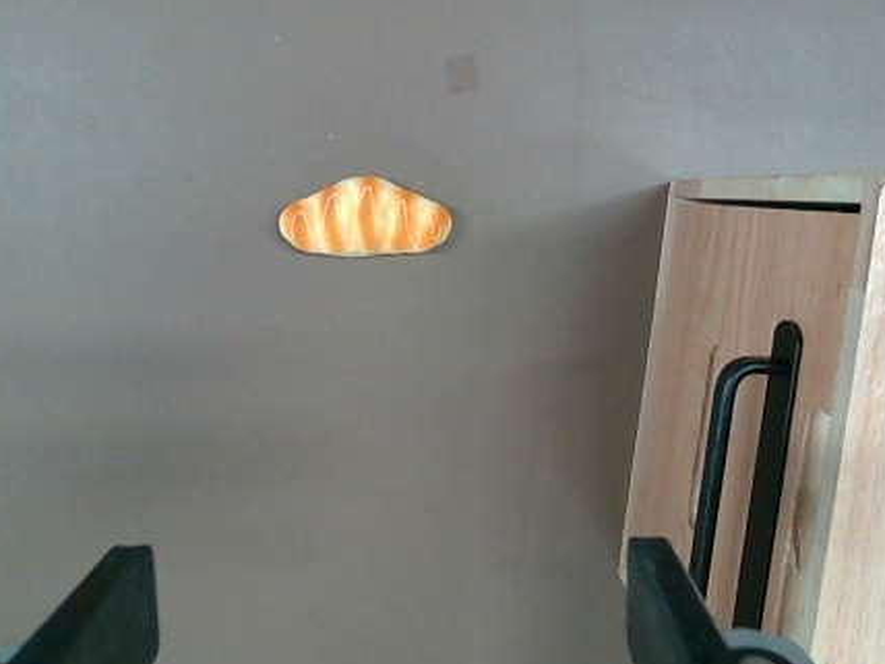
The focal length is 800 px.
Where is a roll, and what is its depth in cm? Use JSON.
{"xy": [367, 218], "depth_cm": 62.6}
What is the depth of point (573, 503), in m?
0.683
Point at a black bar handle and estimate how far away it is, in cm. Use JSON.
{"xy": [776, 466], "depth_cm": 40.2}
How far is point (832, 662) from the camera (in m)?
0.350
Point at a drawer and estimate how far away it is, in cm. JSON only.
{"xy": [753, 371], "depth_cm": 40.3}
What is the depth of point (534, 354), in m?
0.673
